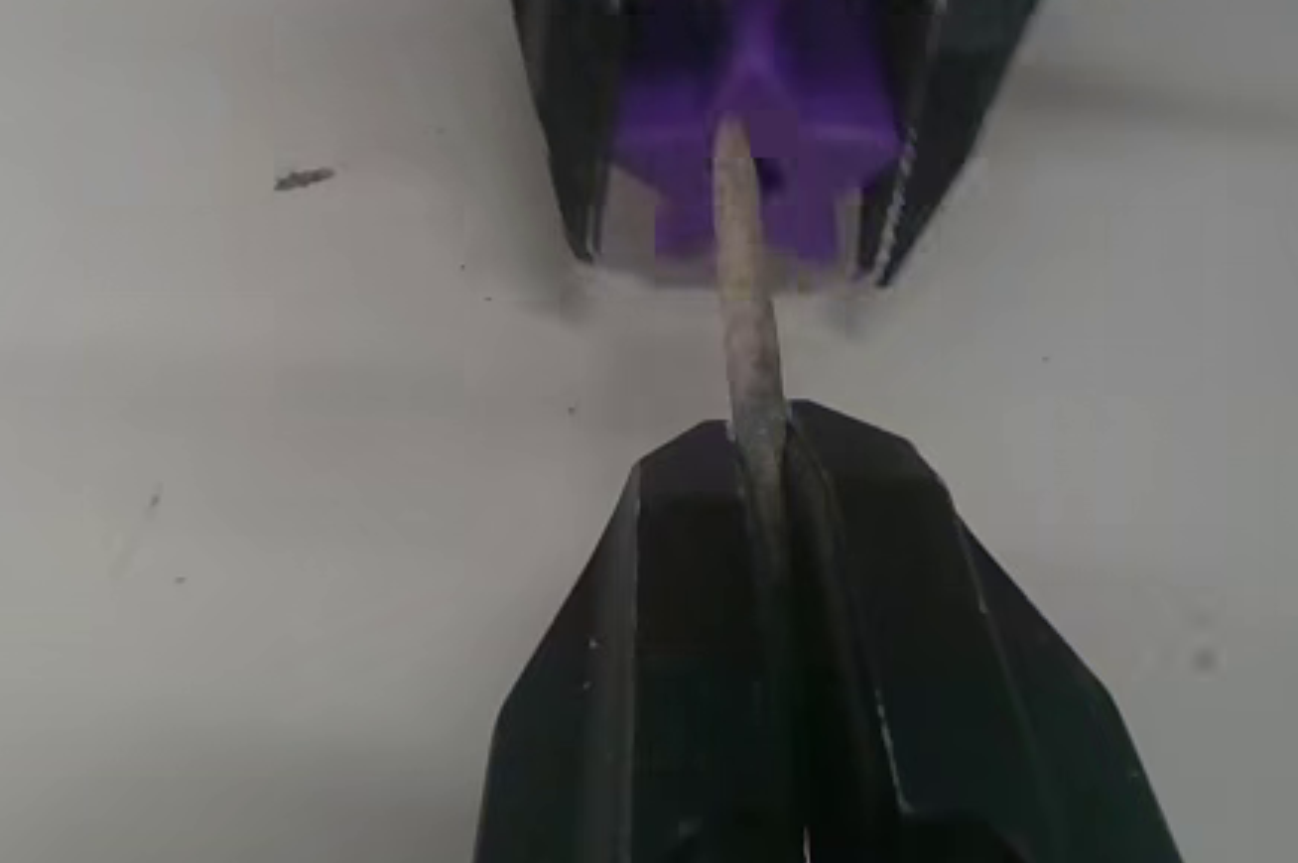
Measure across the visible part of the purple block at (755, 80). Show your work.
Real size: about 2.7 cm
Endpoints: (625, 75), (884, 86)
Apparent size = sqrt((884 - 625)^2 + (86 - 75)^2) = 259 px
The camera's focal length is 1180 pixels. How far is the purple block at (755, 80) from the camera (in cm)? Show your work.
Distance from the camera = focal length * real size / apparent size = 1180 * 2.7 / 259 = 12.3 cm
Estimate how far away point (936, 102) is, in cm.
11.9
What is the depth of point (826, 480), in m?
0.077
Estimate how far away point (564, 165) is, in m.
0.123
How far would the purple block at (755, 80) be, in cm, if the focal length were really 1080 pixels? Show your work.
Distance from the camera = focal length * real size / apparent size = 1080 * 2.7 / 259 = 11.3 cm
